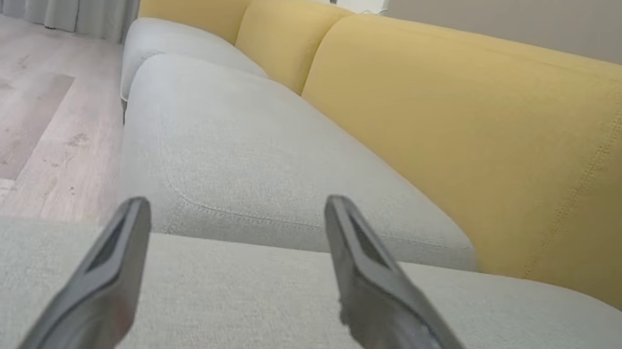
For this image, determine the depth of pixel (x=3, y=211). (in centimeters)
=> About 89.8 centimeters.
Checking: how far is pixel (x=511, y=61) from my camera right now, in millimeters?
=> I'd say 912 millimeters.
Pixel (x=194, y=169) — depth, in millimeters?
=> It's 628 millimeters away.
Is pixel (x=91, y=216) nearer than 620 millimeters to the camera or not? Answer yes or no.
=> no
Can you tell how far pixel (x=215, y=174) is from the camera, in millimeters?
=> It's about 624 millimeters away.
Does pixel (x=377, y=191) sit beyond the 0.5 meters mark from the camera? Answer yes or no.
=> yes
